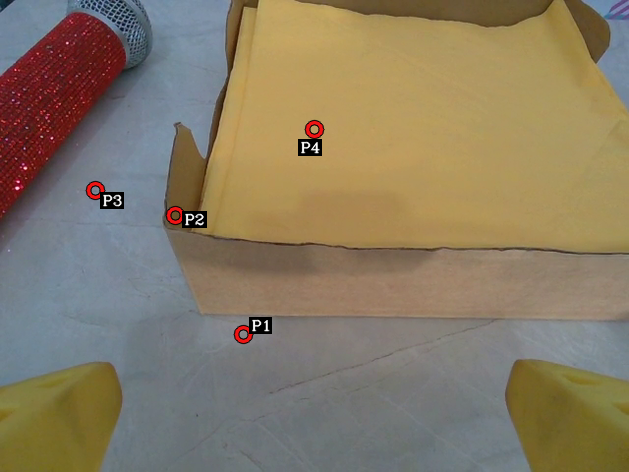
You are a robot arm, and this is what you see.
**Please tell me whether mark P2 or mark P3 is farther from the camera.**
mark P3

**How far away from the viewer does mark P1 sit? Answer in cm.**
15.5 centimetres

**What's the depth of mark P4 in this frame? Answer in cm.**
18.9 centimetres

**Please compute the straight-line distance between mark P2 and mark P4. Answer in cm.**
9.0 centimetres

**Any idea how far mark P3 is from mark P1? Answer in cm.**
11.5 centimetres

